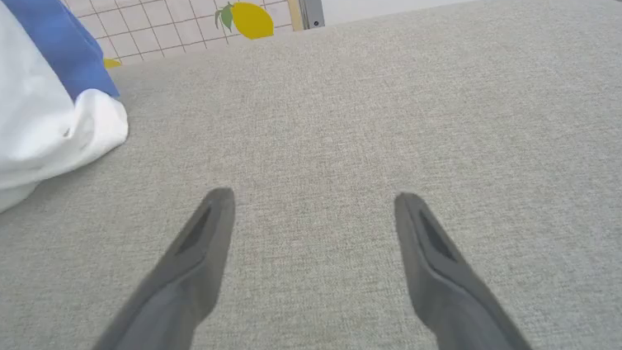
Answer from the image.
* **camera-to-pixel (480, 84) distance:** 268 mm.
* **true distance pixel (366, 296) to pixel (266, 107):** 149 mm.
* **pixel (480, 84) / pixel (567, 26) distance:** 121 mm.
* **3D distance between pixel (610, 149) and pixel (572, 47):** 118 mm.
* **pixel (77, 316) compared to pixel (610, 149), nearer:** Pixel (77, 316).
